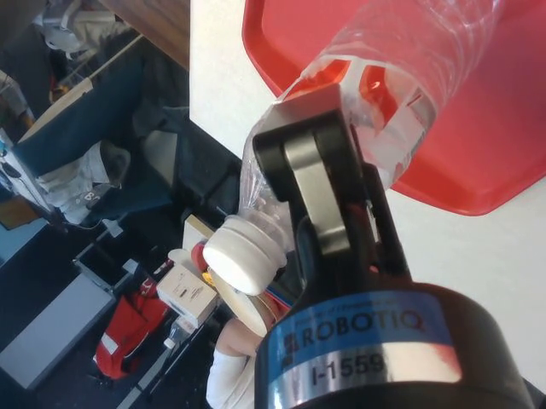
### Tell me the distance between the camera and point (533,173).
Approximately 1.2 ft.

### is point (69,36) further away than 10 ft from cam
No.

### Can you tell me which is farther away, point (90,313) or point (53,130)?
Point (90,313).

### How far away from the viewer does point (65,116) sit?
Approximately 6.0 ft.

